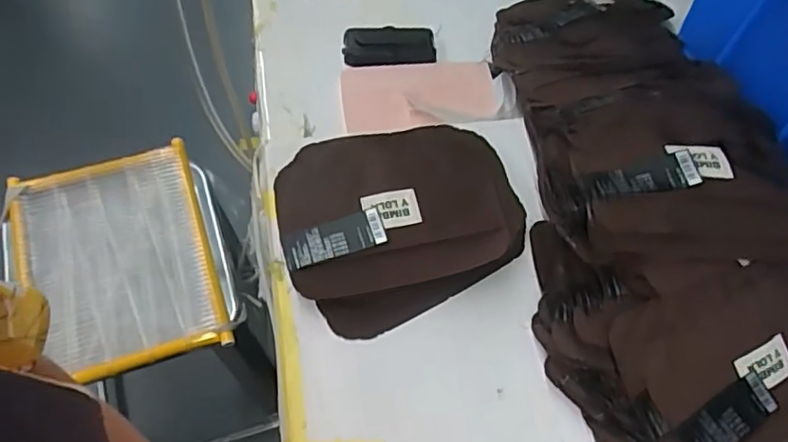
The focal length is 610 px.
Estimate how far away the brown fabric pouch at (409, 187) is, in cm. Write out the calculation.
Opposite edges: (277, 228), (525, 228)
True size ~ 23.3 cm
Size in pixels = 525 - 277 = 248 px
Depth = focal length * true size / size in pixels = 610 * 23.3 / 248 = 57.3 cm
